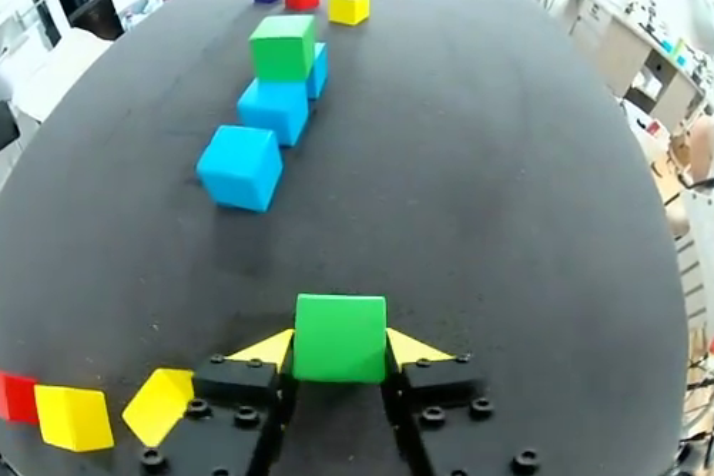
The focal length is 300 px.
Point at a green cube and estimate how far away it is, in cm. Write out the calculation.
Pixel: (339, 331)
Endpoints: (293, 337), (385, 340)
Span in the image = √((385 − 293)² + (340 − 337)²) = 92 px
True span ≈ 3.1 cm
Depth = focal length × true span / span in the image = 300 × 3.1 / 92 = 10.1 cm
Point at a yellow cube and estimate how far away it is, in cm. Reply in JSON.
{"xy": [348, 3], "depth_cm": 23.3}
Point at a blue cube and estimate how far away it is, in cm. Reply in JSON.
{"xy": [241, 164], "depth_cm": 12.9}
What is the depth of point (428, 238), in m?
0.145
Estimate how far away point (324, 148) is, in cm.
17.2
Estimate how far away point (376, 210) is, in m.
0.152
